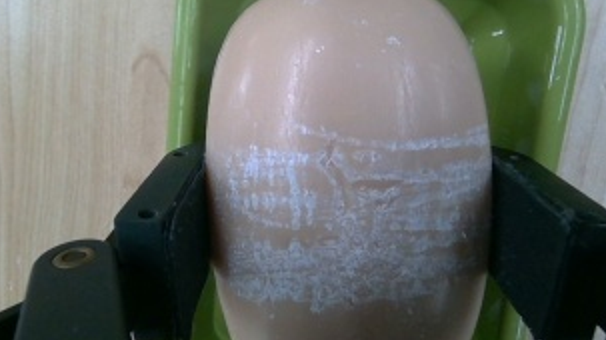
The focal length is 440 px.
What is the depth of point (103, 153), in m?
0.15
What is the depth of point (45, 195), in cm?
15.3
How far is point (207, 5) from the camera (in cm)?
10.2
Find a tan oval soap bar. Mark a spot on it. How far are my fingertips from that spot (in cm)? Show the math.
Where the fingertips would meet: pixel (338, 175), depth: about 11.2 cm
Tan oval soap bar: pixel (349, 153), depth: about 6.7 cm
Ahead = object depth - fingertip depth = 6.7 - 11.2 = -4.5 cm
Right of the fingertips: about -0.2 cm
Down from the fingertips: about -0.4 cm
Distance = sqrt(ahead^2 + right^2 + down^2) = sqrt((-4.5)^2 + (-0.2)^2 + (-0.4)^2) = 4.5 cm
